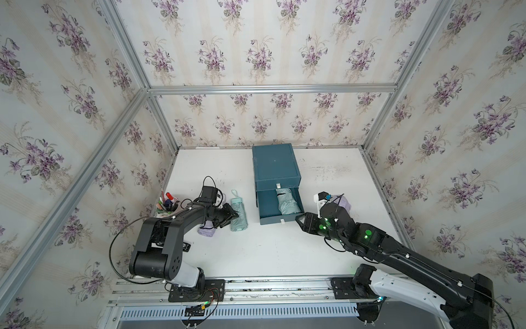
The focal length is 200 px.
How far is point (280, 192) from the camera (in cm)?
88.4
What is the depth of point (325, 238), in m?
0.647
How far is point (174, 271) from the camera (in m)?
0.456
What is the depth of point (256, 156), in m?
0.889
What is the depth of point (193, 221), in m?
0.595
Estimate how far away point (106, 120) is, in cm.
73.6
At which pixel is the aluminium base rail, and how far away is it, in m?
(306, 292), 0.747 m
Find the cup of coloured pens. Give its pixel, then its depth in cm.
(166, 201), 87.9 cm
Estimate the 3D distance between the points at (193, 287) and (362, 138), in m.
1.172
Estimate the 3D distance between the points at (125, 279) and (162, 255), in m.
0.073
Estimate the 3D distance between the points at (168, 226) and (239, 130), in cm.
78.4
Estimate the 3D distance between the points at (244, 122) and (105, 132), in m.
0.635
